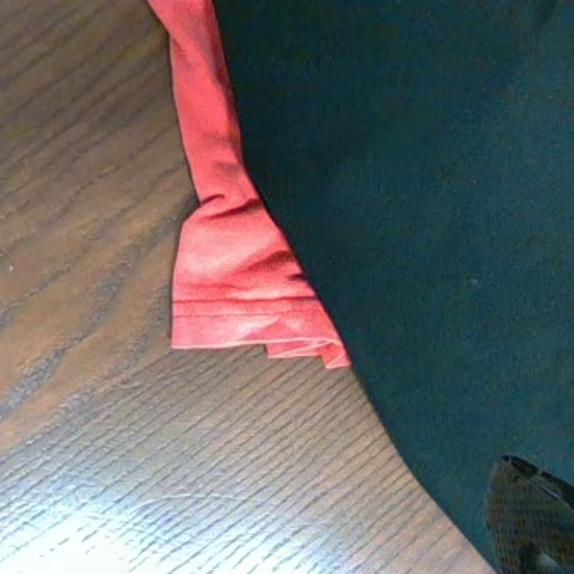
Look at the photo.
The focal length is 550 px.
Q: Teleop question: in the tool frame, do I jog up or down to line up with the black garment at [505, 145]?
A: up
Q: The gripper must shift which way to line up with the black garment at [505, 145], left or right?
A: right
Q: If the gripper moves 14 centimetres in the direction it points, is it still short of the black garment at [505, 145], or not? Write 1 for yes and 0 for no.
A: 1
